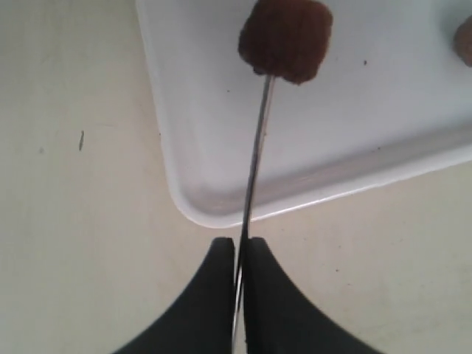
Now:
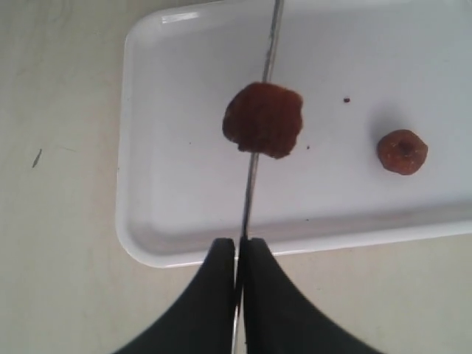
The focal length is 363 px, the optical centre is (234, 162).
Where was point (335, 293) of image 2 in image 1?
[427, 224]
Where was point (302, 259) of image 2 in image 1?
[379, 194]
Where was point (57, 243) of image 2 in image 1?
[120, 221]
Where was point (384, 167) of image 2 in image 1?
[467, 65]
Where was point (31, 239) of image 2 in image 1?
[95, 221]
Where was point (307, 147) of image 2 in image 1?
[364, 63]
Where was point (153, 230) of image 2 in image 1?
[209, 191]
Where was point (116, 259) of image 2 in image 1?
[180, 226]
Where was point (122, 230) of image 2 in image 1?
[178, 197]
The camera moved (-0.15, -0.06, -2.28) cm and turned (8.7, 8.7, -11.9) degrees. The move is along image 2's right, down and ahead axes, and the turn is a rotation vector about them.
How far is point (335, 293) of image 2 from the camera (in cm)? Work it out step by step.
In image 1: (427, 224)
Lens distortion: small
Corrected for the turn = (427, 224) rotated by (-8.7, -8.7, 11.9) degrees = (346, 309)
Parallax in y = 309 - 293 = 16 px
Pixels from centre = 309 - 162 = 147 px
Depth = (focal length * move down - pixels from centre * move ahead) / parallax = (363 * (-0.06) - 147 * (-2.28)) / 16 = (-21.78 - (-335.16)) / 16 = 313.38 / 16 = 19.6 cm
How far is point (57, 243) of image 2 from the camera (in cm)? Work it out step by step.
In image 1: (120, 221)
Lens distortion: small
Corrected for the turn = (120, 221) rotated by (-8.7, -8.7, 11.9) degrees = (34, 251)
Parallax in x = 34 - 57 = -23 px
Pixels from centre = 34 - 234 = -200 px
Depth = (focal length * move right - pixels from centre * move ahead) / parallax = (363 * (-0.15) - (-200) * (-2.28)) / (-23) = (-54.45 - 456) / (-23) = -510.45 / (-23) = 22.2 cm
